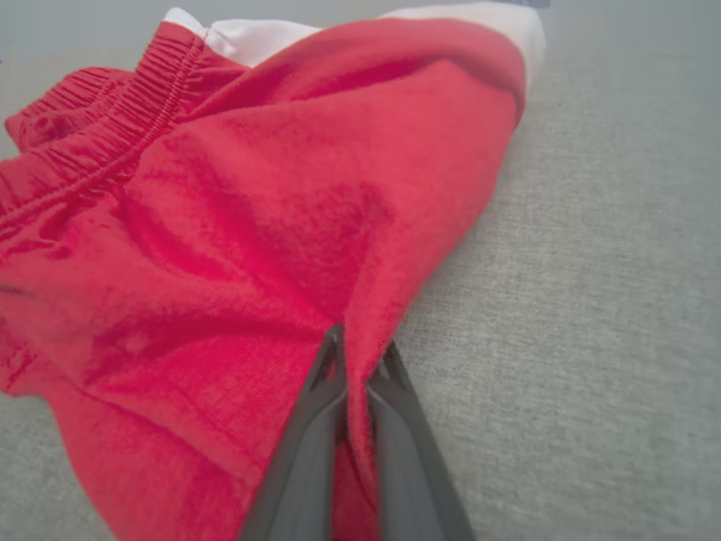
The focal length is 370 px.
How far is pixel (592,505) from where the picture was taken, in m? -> 0.078 meters
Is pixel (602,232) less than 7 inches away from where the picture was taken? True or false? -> true
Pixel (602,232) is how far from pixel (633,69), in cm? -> 11.8 centimeters
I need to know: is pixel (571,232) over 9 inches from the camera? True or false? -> false
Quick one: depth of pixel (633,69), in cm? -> 18.3 centimeters
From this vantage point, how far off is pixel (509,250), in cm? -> 12.3 centimeters
